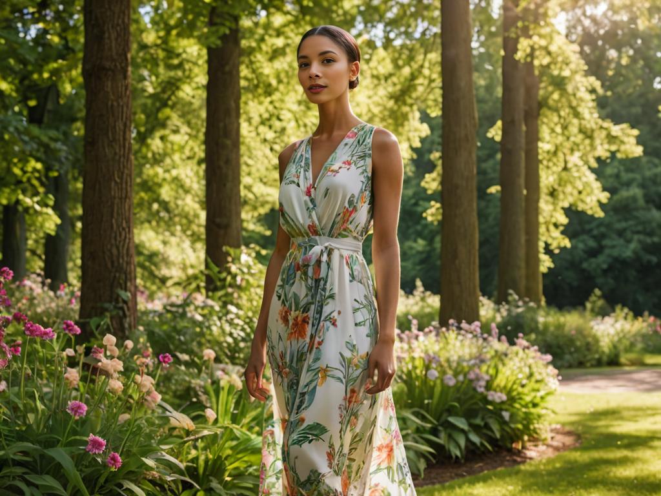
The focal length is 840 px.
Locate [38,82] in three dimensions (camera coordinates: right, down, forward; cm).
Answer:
(-508, -287, 1457)

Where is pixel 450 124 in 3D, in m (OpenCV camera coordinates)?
(1.44, -1.47, 10.02)

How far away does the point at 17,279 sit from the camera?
16.9m

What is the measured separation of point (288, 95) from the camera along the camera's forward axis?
53.7 feet

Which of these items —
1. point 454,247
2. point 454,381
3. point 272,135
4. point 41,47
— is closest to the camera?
point 454,381

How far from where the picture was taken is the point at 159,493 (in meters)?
4.16

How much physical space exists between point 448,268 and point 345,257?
719 cm

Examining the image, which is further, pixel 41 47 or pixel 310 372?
pixel 41 47

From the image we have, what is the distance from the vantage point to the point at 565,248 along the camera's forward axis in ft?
123

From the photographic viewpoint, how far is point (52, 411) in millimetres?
4082

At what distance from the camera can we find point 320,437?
290 cm

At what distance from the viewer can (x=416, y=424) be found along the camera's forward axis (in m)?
7.18

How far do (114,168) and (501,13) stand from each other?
14.7m

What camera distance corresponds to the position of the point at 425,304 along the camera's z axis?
2008 cm

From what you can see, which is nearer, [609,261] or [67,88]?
[67,88]

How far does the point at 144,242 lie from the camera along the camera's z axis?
84.4 feet

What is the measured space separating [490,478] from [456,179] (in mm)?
4525

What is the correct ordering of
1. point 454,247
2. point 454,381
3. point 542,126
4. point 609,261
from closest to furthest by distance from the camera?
point 454,381 → point 454,247 → point 542,126 → point 609,261

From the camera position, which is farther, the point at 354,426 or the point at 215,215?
the point at 215,215

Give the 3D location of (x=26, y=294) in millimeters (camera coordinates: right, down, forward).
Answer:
(-3856, 585, 10609)

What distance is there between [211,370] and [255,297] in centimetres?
278

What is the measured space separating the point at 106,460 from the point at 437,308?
15728 millimetres

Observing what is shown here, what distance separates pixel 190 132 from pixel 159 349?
12.4m
